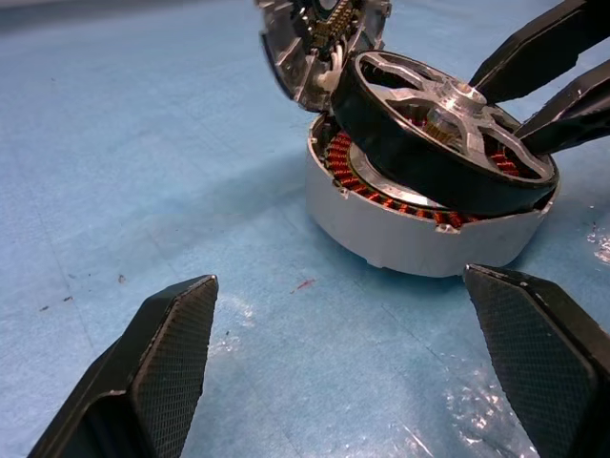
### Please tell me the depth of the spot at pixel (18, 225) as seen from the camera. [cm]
Somewhere near 15.7 cm.

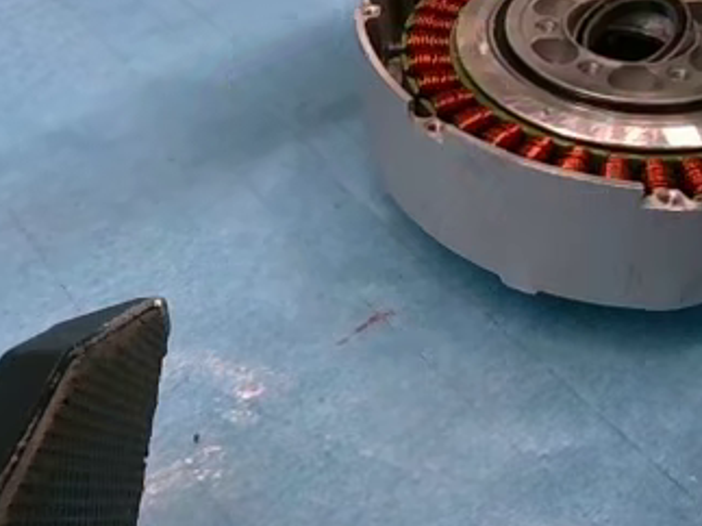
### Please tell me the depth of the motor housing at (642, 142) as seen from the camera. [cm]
Somewhere near 12.1 cm.

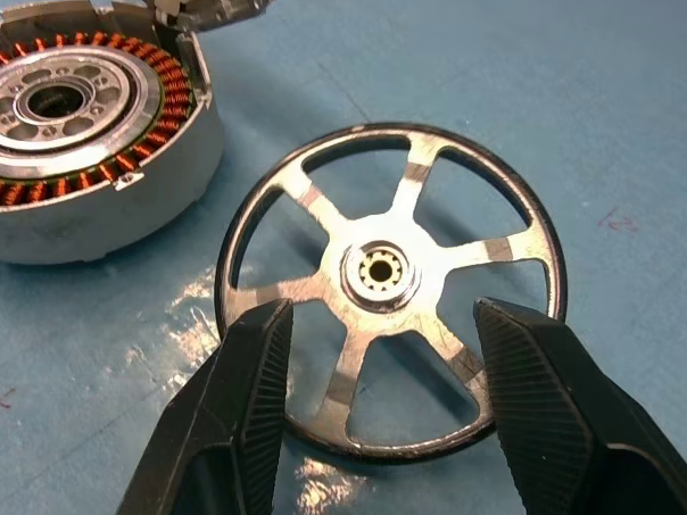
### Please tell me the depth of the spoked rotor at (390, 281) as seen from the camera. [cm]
Somewhere near 10.9 cm.

